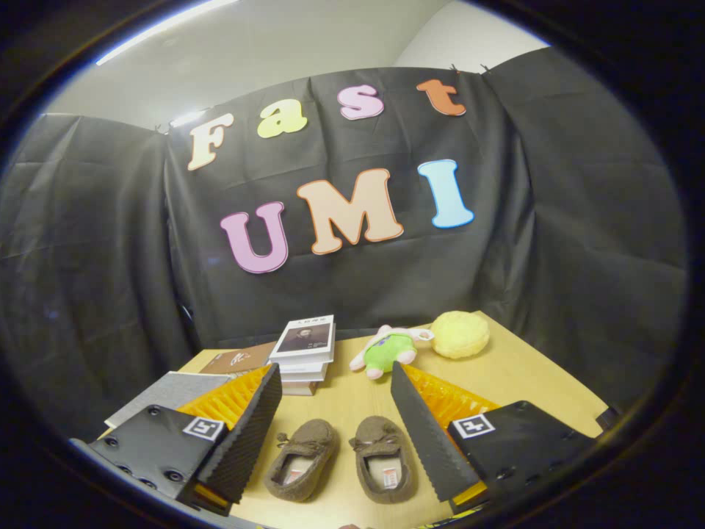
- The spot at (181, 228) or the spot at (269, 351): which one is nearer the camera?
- the spot at (269, 351)
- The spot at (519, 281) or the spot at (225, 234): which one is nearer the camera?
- the spot at (519, 281)
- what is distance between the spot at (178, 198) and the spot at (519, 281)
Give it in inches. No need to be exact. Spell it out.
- sixty-one inches
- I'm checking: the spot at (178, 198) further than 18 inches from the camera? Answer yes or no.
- yes
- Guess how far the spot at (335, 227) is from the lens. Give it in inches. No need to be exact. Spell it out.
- thirty-six inches
